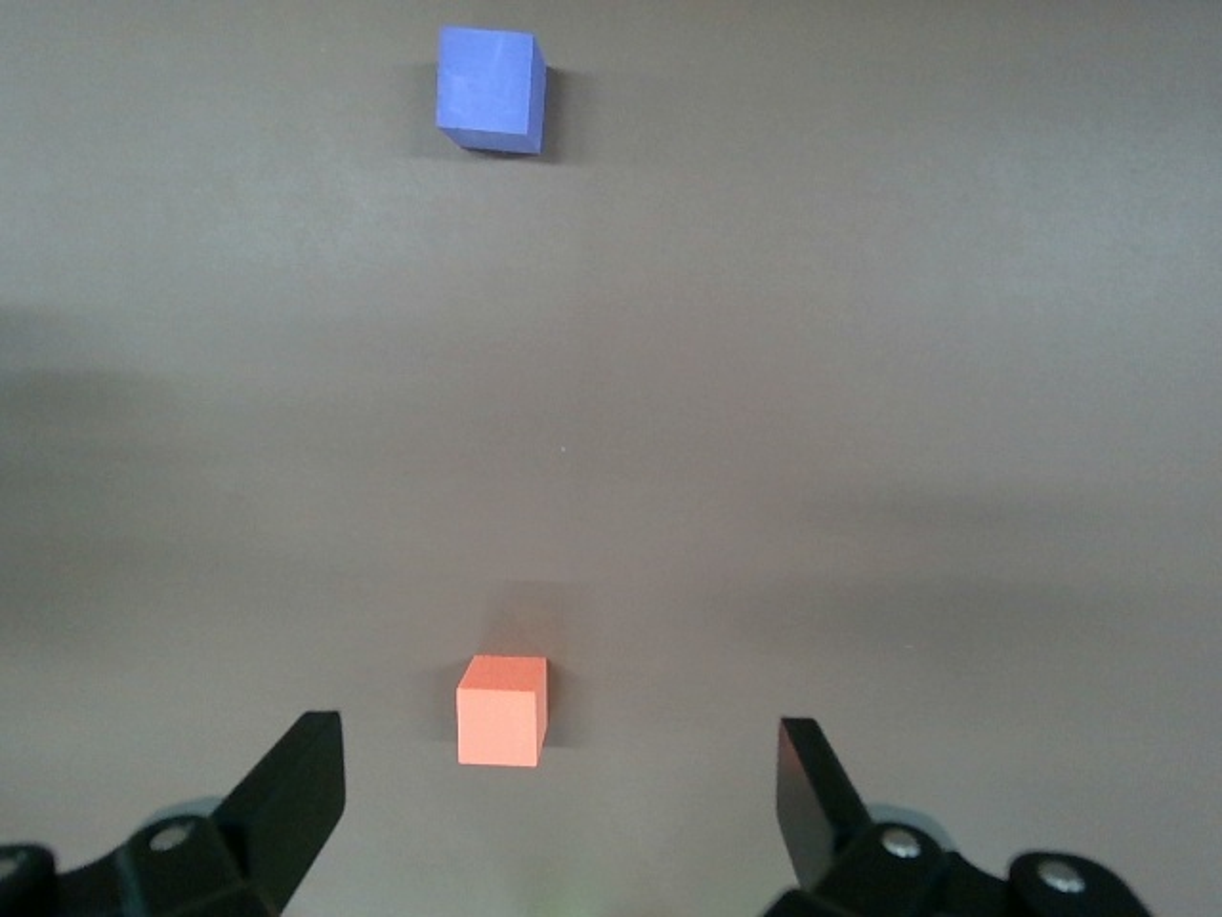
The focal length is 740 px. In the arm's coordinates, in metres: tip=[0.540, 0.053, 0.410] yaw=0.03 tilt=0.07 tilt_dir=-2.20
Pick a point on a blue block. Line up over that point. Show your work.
Blue block: pixel (489, 71)
Spot straight below the gripper: (620, 447)
Error right in the picture: about -0.080 m
Error up in the picture: about 0.249 m
Picture right, in the arm's axes = (cos(yaw), sin(yaw)) = (cos(0.03), sin(0.03)) = (1.000, 0.030)
Picture up, in the arm's axes = (-sin(yaw), cos(yaw)) = (-0.030, 1.000)
Move = error right * picture right + error up * picture up = -0.080 * (1.000, 0.030) + 0.249 * (-0.030, 1.000) = (-0.087, 0.247) m
New position = tip + move = (0.540, 0.053) + (-0.087, 0.247) = (0.453, 0.300) m
Length of the move = sqrt((-0.087)^2 + 0.247^2) = 0.262 m
Lined up already (within 0.02 m)? 0.262 >= 0.02, so no
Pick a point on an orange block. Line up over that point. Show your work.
Orange block: pixel (503, 688)
Spot straight below the gripper: (620, 447)
Error right in the picture: about -0.088 m
Error up in the picture: about -0.176 m
Picture right, in the arm's axes = (cos(yaw), sin(yaw)) = (cos(0.03), sin(0.03)) = (1.000, 0.030)
Picture up, in the arm's axes = (-sin(yaw), cos(yaw)) = (-0.030, 1.000)
Move = error right * picture right + error up * picture up = -0.088 * (1.000, 0.030) + (-0.176) * (-0.030, 1.000) = (-0.083, -0.179) m
New position = tip + move = (0.540, 0.053) + (-0.083, -0.179) = (0.457, -0.126) m
Length of the move = sqrt((-0.083)^2 + (-0.179)^2) = 0.197 m
Lined up already (within 0.02 m)? 0.197 >= 0.02, so no
